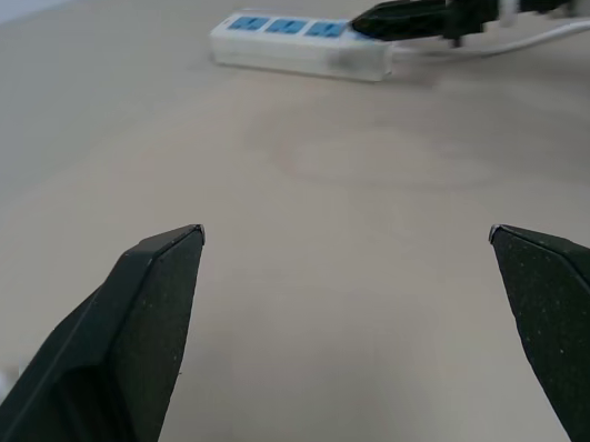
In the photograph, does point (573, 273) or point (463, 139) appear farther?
point (463, 139)

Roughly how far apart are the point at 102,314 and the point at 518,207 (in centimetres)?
26.3

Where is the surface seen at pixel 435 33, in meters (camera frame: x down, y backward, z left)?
(-0.137, -0.311, -0.102)

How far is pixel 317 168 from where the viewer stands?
30.8cm

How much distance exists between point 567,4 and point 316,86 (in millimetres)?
199

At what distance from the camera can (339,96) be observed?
0.377m

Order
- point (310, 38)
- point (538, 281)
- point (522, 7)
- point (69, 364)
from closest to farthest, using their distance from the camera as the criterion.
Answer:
point (69, 364), point (538, 281), point (522, 7), point (310, 38)

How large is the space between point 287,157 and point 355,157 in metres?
0.049

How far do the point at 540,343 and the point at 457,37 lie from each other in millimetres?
282

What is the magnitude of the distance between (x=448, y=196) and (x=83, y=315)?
252 millimetres

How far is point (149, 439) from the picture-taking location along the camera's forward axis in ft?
0.236

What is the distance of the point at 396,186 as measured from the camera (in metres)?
0.289

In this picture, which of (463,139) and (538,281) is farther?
(463,139)

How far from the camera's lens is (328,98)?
1.233 ft

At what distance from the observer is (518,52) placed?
400mm

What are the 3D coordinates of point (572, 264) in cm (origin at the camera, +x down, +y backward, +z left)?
(0.8, -7.3, -4.8)

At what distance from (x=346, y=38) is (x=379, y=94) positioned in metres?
0.058

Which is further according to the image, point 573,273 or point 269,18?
point 269,18

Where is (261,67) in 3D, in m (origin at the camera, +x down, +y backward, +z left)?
(-0.150, -0.420, 0.032)

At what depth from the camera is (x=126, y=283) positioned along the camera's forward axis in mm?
70

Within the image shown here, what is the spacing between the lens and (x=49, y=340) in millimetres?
63

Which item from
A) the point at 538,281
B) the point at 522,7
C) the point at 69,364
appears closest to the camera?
the point at 69,364

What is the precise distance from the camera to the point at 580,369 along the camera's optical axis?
70 millimetres
